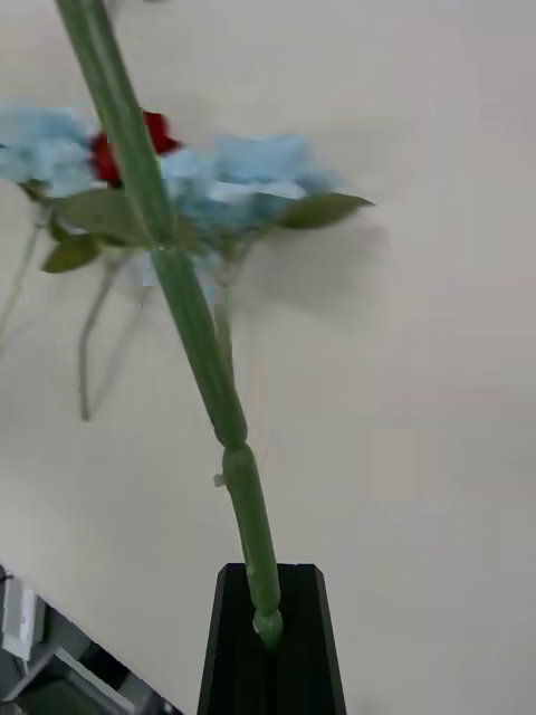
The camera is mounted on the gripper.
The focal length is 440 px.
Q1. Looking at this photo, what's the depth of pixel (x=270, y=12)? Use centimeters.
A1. Depth: 38.7 cm.

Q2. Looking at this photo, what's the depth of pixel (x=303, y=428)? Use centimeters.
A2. Depth: 36.5 cm.

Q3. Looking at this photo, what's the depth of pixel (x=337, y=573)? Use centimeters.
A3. Depth: 35.0 cm.

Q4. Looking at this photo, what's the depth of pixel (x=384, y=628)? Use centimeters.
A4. Depth: 33.5 cm.

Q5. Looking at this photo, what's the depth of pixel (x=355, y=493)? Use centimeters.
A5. Depth: 34.6 cm.

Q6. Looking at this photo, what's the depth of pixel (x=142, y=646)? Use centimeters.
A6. Depth: 42.4 cm.

